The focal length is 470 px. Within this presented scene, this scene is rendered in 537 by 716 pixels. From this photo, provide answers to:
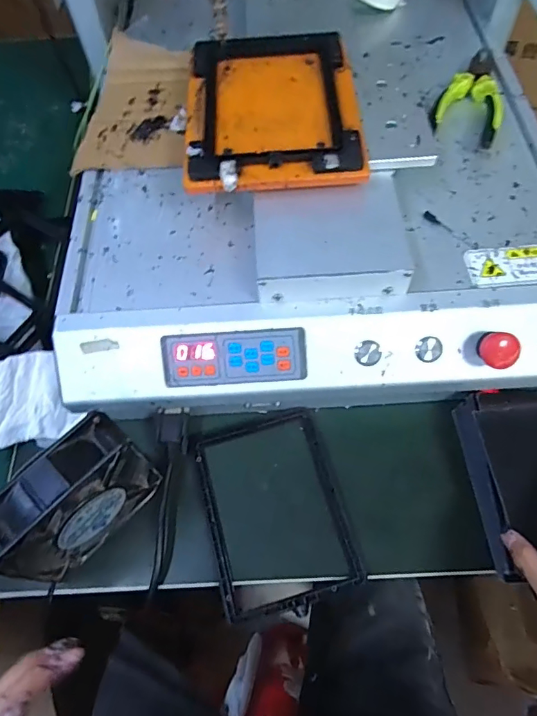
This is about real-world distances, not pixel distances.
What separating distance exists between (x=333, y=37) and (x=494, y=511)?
0.46 m

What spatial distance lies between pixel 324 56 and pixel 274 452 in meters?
0.39

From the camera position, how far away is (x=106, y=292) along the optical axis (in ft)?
1.32

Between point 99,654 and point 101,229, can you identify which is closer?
point 101,229

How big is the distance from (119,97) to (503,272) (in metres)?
0.42

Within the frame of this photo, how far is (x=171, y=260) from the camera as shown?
415mm

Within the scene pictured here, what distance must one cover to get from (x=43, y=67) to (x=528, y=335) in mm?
758

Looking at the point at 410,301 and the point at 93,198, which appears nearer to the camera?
the point at 410,301

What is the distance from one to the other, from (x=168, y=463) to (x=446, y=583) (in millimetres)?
882

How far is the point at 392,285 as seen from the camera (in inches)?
14.99

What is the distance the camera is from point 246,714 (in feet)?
1.94

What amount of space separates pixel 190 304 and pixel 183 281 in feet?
0.08

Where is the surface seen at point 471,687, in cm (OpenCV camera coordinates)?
(51.4, 83.4, 119.9)

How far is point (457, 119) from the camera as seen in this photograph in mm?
484

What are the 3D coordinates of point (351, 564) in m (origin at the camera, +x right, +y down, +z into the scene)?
(0.069, 0.173, 0.395)

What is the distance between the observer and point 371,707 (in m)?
0.46

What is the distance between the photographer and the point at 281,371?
1.268ft

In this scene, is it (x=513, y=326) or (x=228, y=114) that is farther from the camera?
(x=228, y=114)

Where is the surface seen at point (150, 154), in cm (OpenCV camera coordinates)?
(-11.8, -20.3, 47.3)

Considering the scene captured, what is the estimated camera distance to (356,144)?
15.34 inches

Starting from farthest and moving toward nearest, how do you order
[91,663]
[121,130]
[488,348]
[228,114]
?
[91,663]
[121,130]
[228,114]
[488,348]

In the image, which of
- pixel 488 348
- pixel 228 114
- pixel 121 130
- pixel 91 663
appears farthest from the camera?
pixel 91 663

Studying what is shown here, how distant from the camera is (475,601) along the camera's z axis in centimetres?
82.5
